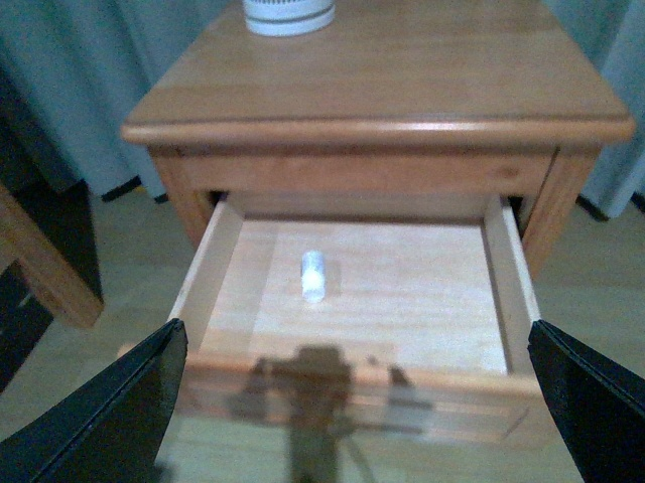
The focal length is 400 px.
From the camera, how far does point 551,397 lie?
9.2 centimetres

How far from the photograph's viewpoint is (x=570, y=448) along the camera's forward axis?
0.285ft

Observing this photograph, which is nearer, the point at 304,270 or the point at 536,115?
the point at 536,115

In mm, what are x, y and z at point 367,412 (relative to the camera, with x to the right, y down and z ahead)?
(42, 158, 381)

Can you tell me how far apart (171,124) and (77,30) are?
0.589 meters

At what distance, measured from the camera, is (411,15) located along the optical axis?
55.8 centimetres

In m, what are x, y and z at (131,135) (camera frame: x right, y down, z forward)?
(-0.197, -0.115, 0.411)

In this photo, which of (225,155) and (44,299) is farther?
(44,299)

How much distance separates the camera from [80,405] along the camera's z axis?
69 millimetres

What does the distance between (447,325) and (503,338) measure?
2.33 inches

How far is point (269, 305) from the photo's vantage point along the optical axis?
497mm

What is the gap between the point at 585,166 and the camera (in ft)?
1.245

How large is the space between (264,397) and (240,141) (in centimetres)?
25.2

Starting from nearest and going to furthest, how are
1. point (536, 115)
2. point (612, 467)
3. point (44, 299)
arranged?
1. point (612, 467)
2. point (536, 115)
3. point (44, 299)

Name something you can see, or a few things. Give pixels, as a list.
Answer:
- open drawer (353, 365)

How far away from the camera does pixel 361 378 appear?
0.326 metres

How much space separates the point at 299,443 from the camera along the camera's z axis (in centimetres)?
63.5

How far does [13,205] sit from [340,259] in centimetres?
56.0
